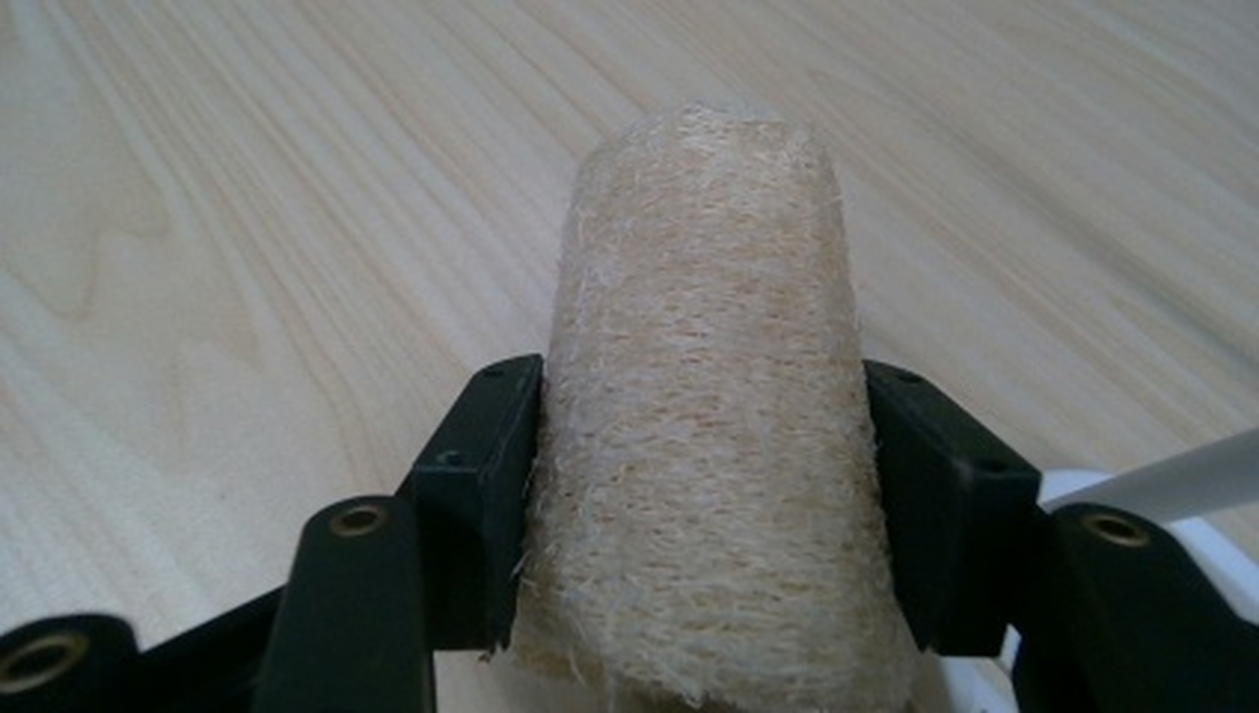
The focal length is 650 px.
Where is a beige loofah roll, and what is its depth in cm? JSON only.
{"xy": [705, 592], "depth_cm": 6.9}
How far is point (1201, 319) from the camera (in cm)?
15.9
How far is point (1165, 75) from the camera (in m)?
0.20
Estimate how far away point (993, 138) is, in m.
0.18
